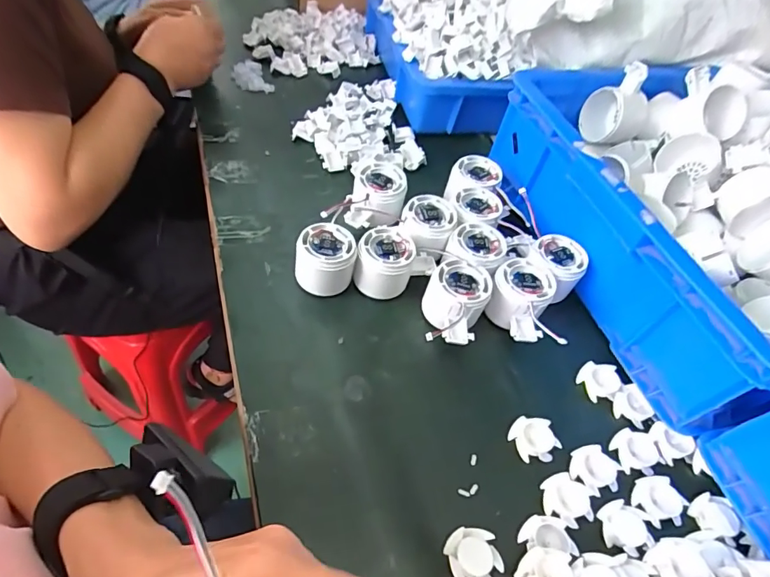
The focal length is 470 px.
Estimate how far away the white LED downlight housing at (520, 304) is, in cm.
46.5
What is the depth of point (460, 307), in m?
0.431
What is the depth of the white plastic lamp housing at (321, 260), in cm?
47.2
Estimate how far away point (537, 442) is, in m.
0.405
